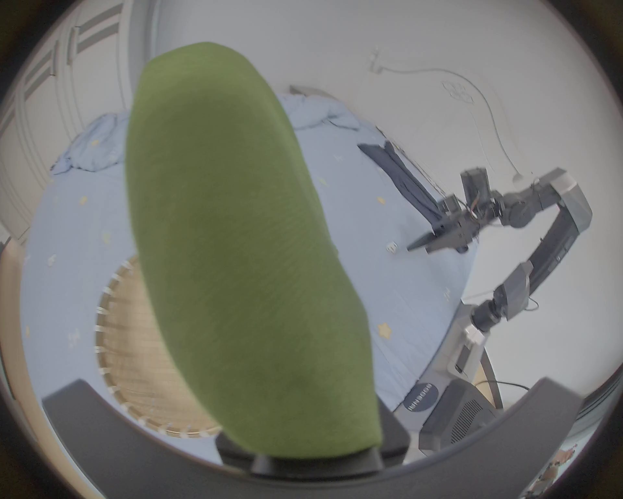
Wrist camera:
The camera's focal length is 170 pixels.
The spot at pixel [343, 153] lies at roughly 25.7 in from the camera.
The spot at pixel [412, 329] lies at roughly 13.7 in from the camera.
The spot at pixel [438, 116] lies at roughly 27.1 in from the camera.
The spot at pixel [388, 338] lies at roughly 12.6 in from the camera.
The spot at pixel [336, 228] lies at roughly 16.8 in from the camera.
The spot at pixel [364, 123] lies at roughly 39.8 in from the camera.
